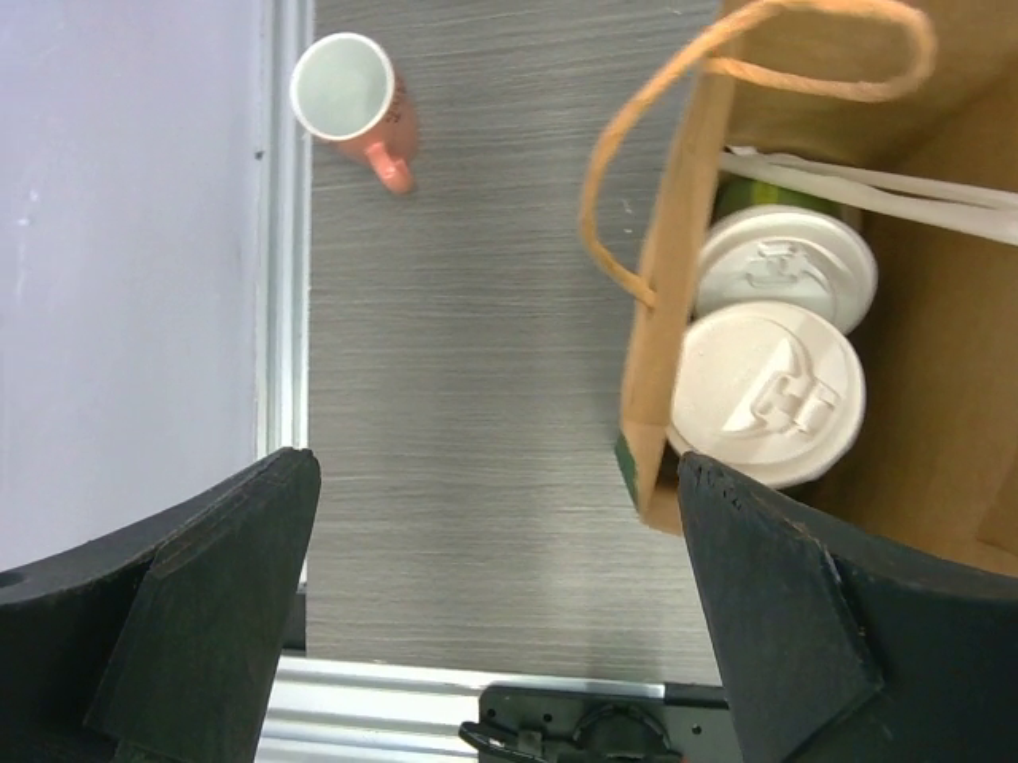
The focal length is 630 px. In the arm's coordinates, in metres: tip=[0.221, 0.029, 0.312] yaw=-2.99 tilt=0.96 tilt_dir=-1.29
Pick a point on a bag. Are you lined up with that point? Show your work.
Bag: at (931, 345)
Going straight down, the gripper lands at: (576, 440)
Gap right in the picture ≈ 0.167 m
Gap up in the picture ≈ 0.044 m
Picture right, in the arm's axes = (cos(yaw), sin(yaw)) = (cos(-2.99), sin(-2.99)) = (-0.989, -0.151)
Picture up, in the arm's axes = (-sin(yaw), cos(yaw)) = (0.151, -0.989)
Move = gap right × picture right + gap up × picture up = 0.167 × (-0.989, -0.151) + 0.044 × (0.151, -0.989) = (-0.159, -0.069) m
Target = tip + move = (0.221, 0.029) + (-0.159, -0.069) = (0.062, -0.040) m
Length of the move = √((-0.159)² + (-0.069)²) = 0.173 m
Lined up (within 0.02 m)? 0.173 ≥ 0.02, so no
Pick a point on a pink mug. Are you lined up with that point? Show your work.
Pink mug: at (347, 91)
Going straight down, the gripper lands at: (576, 440)
Gap right in the picture ≈ -0.146 m
Gap up in the picture ≈ 0.234 m
Picture right, in the arm's axes = (cos(yaw), sin(yaw)) = (cos(-2.99), sin(-2.99)) = (-0.989, -0.151)
Picture up, in the arm's axes = (-sin(yaw), cos(yaw)) = (0.151, -0.989)
Move = gap right × picture right + gap up × picture up = -0.146 × (-0.989, -0.151) + 0.234 × (0.151, -0.989) = (0.180, -0.209) m
Target = tip + move = (0.221, 0.029) + (0.180, -0.209) = (0.401, -0.180) m
Length of the move = √(0.180² + (-0.209)²) = 0.276 m
Lined up (within 0.02 m)? 0.276 ≥ 0.02, so no
